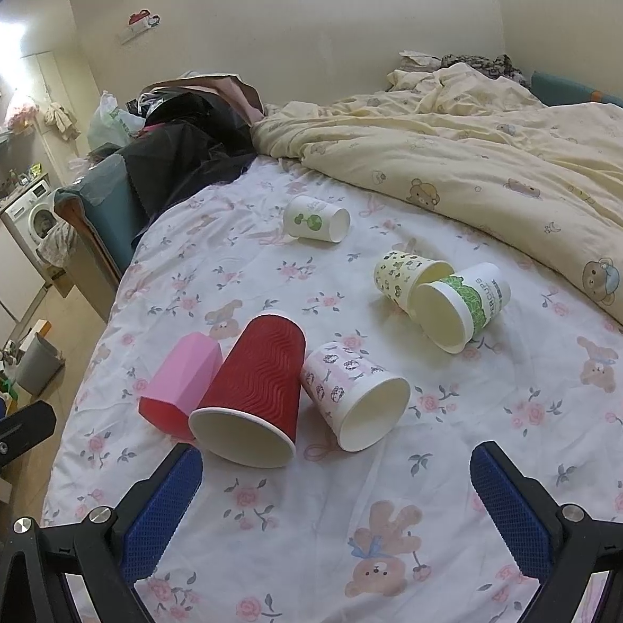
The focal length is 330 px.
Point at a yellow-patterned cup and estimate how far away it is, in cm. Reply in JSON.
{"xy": [402, 276], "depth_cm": 31.3}
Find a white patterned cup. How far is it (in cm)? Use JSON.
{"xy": [355, 395], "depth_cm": 22.1}
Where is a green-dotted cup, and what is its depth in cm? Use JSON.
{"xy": [315, 219], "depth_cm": 43.1}
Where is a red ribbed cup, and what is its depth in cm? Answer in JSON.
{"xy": [251, 392], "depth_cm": 22.6}
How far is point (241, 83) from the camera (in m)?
0.873
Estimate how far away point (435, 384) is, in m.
0.290
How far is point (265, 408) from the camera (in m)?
0.221
